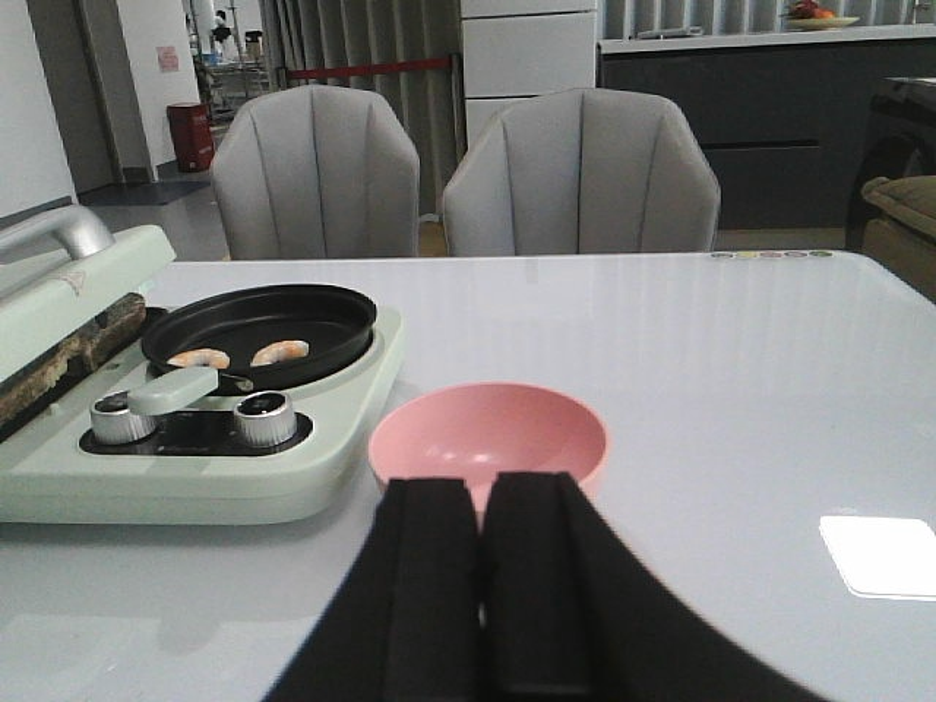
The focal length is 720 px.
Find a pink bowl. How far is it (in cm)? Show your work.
Position in the image: (489, 435)
Edge pixels: (375, 476), (601, 421)
Size in pixels = sqrt((601 - 375)^2 + (476 - 421)^2) = 233 px
Physical size: about 12.9 cm
Depth = focal length * physical size / size in pixels = 720 * 12.9 / 233 = 39.9 cm
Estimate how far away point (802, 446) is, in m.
0.478
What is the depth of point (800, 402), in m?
0.533
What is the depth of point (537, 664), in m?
0.076
